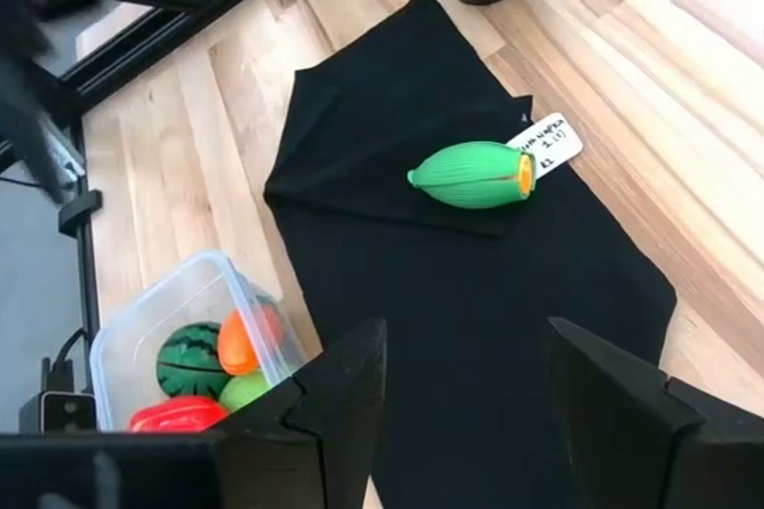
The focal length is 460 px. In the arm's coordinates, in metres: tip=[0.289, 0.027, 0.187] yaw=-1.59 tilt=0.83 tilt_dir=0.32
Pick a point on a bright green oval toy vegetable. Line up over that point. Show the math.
Bright green oval toy vegetable: at (477, 176)
Spot straight below the gripper: (554, 412)
Error right in the picture ≈ -0.031 m
Error up in the picture ≈ 0.150 m
Picture right, in the arm's axes = (cos(yaw), sin(yaw)) = (cos(-1.59), sin(-1.59)) = (-0.019, -1.000)
Picture up, in the arm's axes = (-sin(yaw), cos(yaw)) = (1.000, -0.019)
Move = error right * picture right + error up * picture up = -0.031 * (-0.019, -1.000) + 0.150 * (1.000, -0.019) = (0.151, 0.028) m
Target = tip + move = (0.289, 0.027) + (0.151, 0.028) = (0.440, 0.055) m
Distance to move = sqrt(0.151^2 + 0.028^2) = 0.154 m
Lined up to begin with (within 0.02 m)? 0.154 >= 0.02, so no
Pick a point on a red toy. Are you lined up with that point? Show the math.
Red toy: at (187, 414)
Spot straight below the gripper: (554, 412)
Error right in the picture ≈ -0.210 m
Error up in the picture ≈ -0.003 m
Picture right, in the arm's axes = (cos(yaw), sin(yaw)) = (cos(-1.59), sin(-1.59)) = (-0.019, -1.000)
Picture up, in the arm's axes = (-sin(yaw), cos(yaw)) = (1.000, -0.019)
Move = error right * picture right + error up * picture up = -0.210 * (-0.019, -1.000) + (-0.003) * (1.000, -0.019) = (0.001, 0.210) m
Target = tip + move = (0.289, 0.027) + (0.001, 0.210) = (0.290, 0.237) m
Distance to move = sqrt(0.001^2 + 0.210^2) = 0.210 m
Lined up (within 0.02 m)? 0.210 >= 0.02, so no
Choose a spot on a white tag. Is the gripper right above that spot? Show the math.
White tag: at (549, 140)
Spot straight below the gripper: (554, 412)
Error right in the picture ≈ 0.018 m
Error up in the picture ≈ 0.190 m
Picture right, in the arm's axes = (cos(yaw), sin(yaw)) = (cos(-1.59), sin(-1.59)) = (-0.019, -1.000)
Picture up, in the arm's axes = (-sin(yaw), cos(yaw)) = (1.000, -0.019)
Move = error right * picture right + error up * picture up = 0.018 * (-0.019, -1.000) + 0.190 * (1.000, -0.019) = (0.190, -0.022) m
Target = tip + move = (0.289, 0.027) + (0.190, -0.022) = (0.479, 0.005) m
Distance to move = sqrt(0.190^2 + (-0.022)^2) = 0.191 m
Lined up (within 0.02 m)? 0.191 >= 0.02, so no
